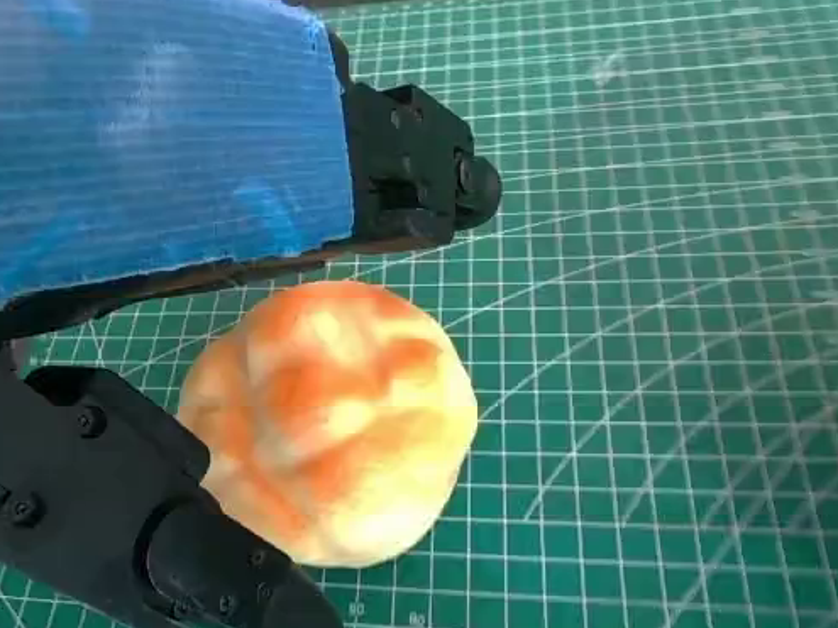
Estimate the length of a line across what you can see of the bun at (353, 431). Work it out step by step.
Physical size: about 7.0 cm
Edge pixels: (217, 336), (449, 498)
Size in pixels = sqrt((449 - 217)^2 + (498 - 336)^2) = 283 px
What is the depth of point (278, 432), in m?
0.150
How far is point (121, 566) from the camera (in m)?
0.088
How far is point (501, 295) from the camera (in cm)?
21.9
